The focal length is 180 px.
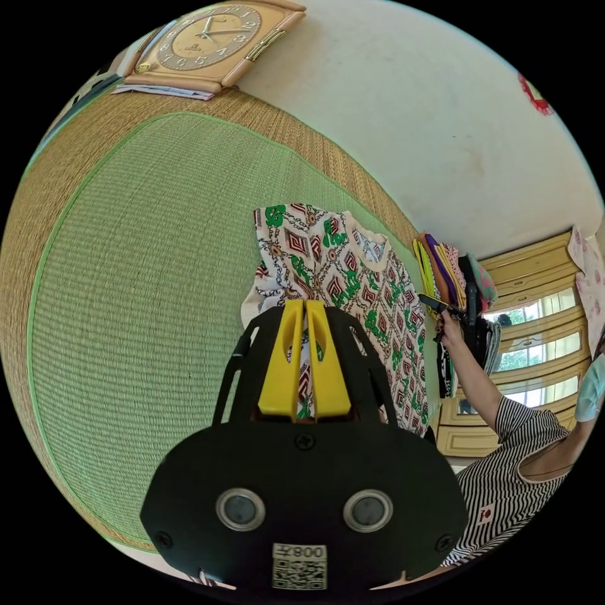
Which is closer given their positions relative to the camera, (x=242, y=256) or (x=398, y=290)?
(x=242, y=256)

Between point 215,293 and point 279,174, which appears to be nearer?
point 215,293

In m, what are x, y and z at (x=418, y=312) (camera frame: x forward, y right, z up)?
(0.553, 0.399, -0.014)

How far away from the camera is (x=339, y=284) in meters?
0.323

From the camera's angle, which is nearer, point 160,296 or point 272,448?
point 272,448

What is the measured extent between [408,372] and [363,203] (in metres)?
0.532

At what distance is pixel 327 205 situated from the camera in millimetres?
352

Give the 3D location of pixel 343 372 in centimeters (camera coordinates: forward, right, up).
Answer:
(7.5, 1.7, -2.8)

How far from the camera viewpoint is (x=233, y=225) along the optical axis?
0.701 feet

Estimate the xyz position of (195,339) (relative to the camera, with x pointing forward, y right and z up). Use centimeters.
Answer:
(16.8, -11.9, -3.3)

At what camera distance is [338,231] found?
348 mm

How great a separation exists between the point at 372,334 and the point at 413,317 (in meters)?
0.284

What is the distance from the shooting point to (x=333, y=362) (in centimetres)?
8.0

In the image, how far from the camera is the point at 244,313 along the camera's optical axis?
0.200 metres

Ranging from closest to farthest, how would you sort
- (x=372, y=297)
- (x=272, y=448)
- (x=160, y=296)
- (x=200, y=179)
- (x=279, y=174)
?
(x=272, y=448) → (x=160, y=296) → (x=200, y=179) → (x=279, y=174) → (x=372, y=297)

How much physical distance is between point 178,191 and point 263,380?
0.840 ft

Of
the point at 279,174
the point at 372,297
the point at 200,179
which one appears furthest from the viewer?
the point at 372,297

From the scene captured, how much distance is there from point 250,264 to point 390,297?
0.382m

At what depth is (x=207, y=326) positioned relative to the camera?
179mm

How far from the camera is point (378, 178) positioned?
1.992 feet

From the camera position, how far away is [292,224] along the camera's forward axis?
10.57 inches

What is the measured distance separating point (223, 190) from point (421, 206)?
0.952 meters

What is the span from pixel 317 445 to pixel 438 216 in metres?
1.168
